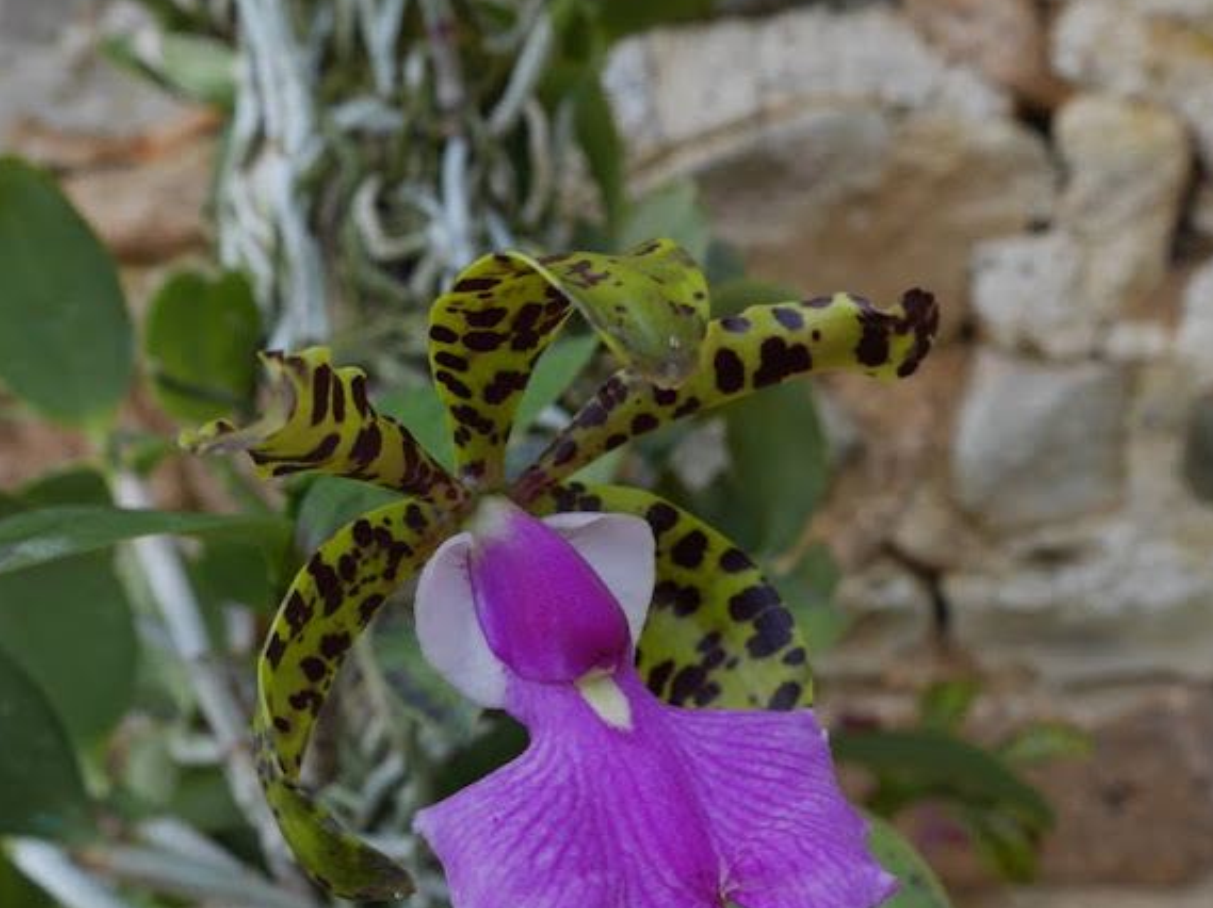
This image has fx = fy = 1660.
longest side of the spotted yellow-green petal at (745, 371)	0.054m.
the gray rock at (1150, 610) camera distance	0.525m.
